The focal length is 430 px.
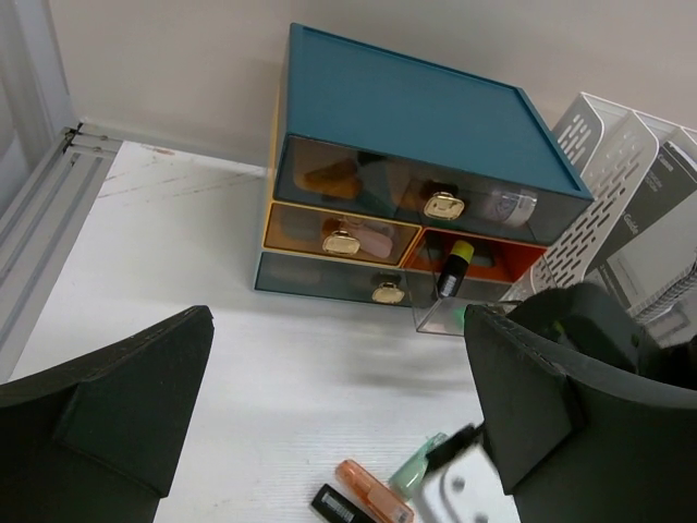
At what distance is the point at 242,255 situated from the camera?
553mm

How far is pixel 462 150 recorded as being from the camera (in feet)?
1.40

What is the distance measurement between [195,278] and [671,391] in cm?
50.1

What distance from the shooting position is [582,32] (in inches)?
22.71

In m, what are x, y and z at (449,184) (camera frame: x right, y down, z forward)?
(0.095, -0.081, 0.415)

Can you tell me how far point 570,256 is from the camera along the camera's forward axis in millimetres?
608

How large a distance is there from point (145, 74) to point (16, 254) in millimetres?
297

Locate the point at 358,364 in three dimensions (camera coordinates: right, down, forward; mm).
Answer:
(8, 114, 503)

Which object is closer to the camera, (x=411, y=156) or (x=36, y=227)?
(x=411, y=156)

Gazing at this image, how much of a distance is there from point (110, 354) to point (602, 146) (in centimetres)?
65.2

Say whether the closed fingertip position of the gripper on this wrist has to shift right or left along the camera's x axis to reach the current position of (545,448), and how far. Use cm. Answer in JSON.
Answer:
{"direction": "right", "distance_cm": 4.7}

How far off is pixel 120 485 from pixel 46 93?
766 millimetres

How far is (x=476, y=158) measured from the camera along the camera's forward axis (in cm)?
42.5

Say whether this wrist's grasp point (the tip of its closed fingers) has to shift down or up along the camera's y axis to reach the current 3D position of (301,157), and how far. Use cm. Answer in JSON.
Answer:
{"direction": "up", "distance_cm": 11.4}

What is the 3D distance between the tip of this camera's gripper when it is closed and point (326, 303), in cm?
39.7

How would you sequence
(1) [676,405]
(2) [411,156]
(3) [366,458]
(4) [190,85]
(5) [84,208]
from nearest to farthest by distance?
1. (1) [676,405]
2. (2) [411,156]
3. (3) [366,458]
4. (5) [84,208]
5. (4) [190,85]

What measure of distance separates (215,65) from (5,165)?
1.171 feet

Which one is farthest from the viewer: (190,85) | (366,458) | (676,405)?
(190,85)

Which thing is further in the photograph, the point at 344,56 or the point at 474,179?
the point at 344,56

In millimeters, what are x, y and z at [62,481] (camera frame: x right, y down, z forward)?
(-51, 38, 75)

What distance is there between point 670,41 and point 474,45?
27.8cm

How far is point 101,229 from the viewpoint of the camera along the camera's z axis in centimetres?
51.5

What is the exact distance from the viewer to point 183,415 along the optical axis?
0.13 meters

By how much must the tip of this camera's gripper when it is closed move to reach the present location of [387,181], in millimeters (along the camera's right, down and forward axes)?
(40, -98, 257)

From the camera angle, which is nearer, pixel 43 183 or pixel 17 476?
pixel 17 476

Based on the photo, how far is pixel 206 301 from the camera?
0.49 meters

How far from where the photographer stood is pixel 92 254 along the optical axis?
19.26 inches
